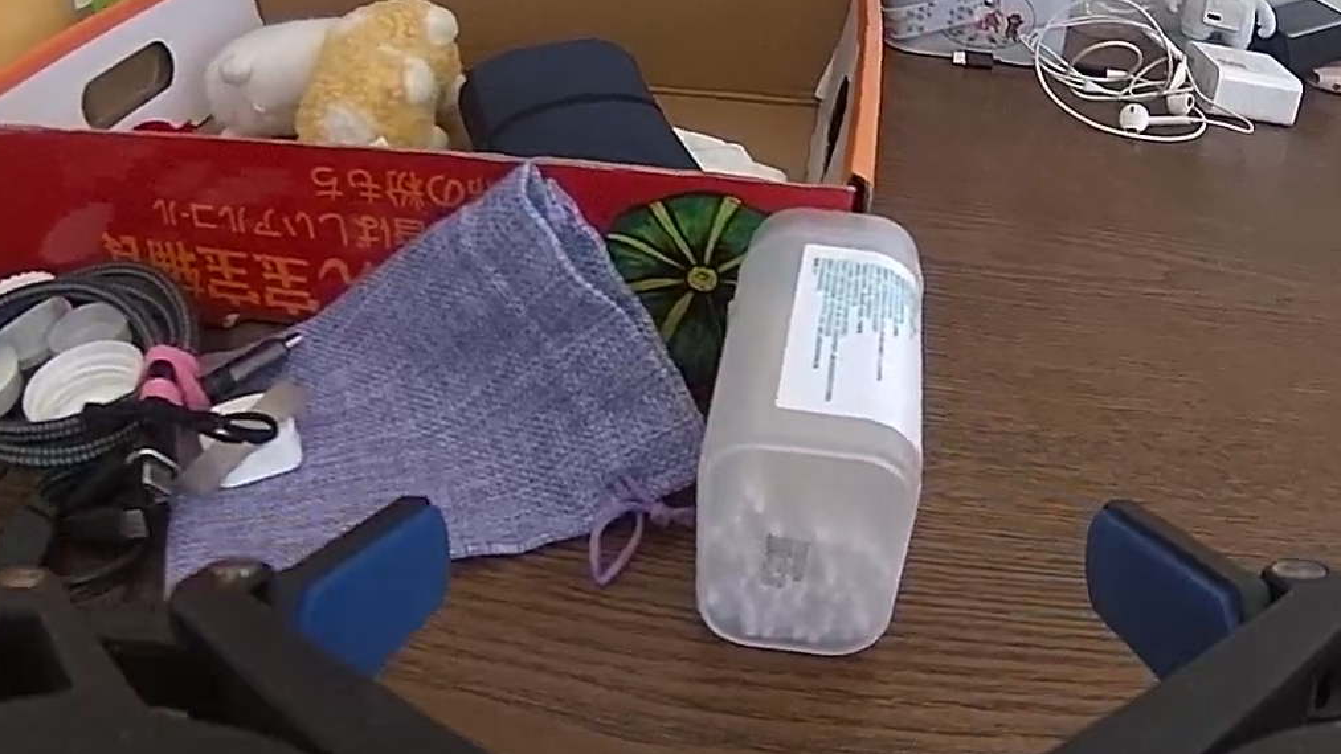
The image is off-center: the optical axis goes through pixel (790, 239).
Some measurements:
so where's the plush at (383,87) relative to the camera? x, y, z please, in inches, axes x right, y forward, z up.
(-5.6, 13.4, 2.7)

